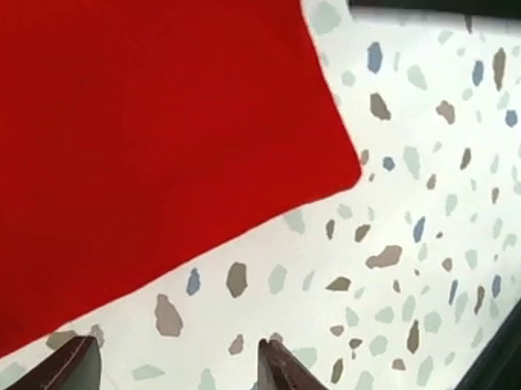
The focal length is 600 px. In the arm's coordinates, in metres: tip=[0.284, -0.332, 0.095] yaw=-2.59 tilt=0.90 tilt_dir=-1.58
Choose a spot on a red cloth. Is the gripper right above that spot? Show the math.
Red cloth: at (5, 98)
Spot straight below the gripper: (57, 297)
Error right in the picture ≈ -0.018 m
Error up in the picture ≈ 0.068 m
Picture right, in the arm's axes = (cos(yaw), sin(yaw)) = (cos(-2.59), sin(-2.59)) = (-0.852, -0.524)
Picture up, in the arm's axes = (-sin(yaw), cos(yaw)) = (0.524, -0.852)
Move = error right * picture right + error up * picture up = -0.018 * (-0.852, -0.524) + 0.068 * (0.524, -0.852) = (0.051, -0.049) m
New position = tip + move = (0.284, -0.332) + (0.051, -0.049) = (0.335, -0.381) m
Distance to move = sqrt(0.051^2 + (-0.049)^2) = 0.071 m
Lined up (within 0.02 m)? 0.071 >= 0.02, so no
